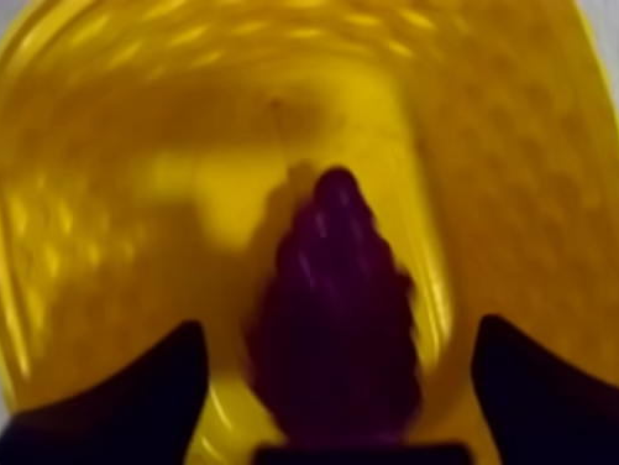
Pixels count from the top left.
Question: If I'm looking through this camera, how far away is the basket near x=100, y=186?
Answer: Approximately 18.8 centimeters.

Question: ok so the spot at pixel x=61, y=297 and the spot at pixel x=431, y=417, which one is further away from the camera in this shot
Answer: The spot at pixel x=431, y=417 is deeper.

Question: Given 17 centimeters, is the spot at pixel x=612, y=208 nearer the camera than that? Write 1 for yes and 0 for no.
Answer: 1

